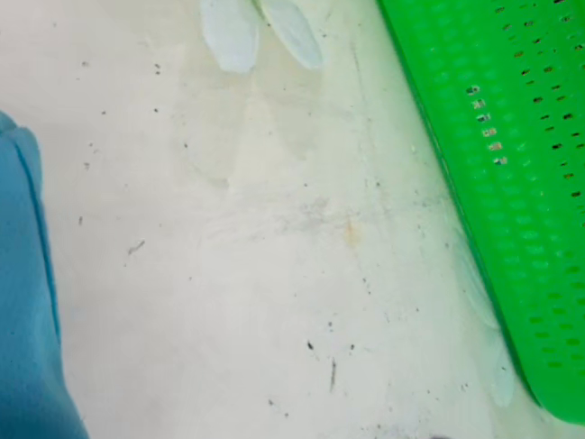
Say which is nearer to the lens: the spot at pixel (x=530, y=390) or the spot at pixel (x=180, y=322).
(1) the spot at pixel (x=180, y=322) (2) the spot at pixel (x=530, y=390)
1

Is the distance from the camera to the spot at pixel (x=256, y=68) smaller than the distance from the camera to the spot at pixel (x=50, y=22)?
(1) Yes (2) No
2

Estimate depth: the spot at pixel (x=216, y=170).
(1) 200 millimetres (2) 143 millimetres
1

How far is the spot at pixel (x=525, y=26) from me, looking through this camera?
(1) 314 millimetres (2) 584 millimetres
1

what depth is the spot at pixel (x=43, y=133) at
(1) 299 millimetres (2) 142 millimetres
2

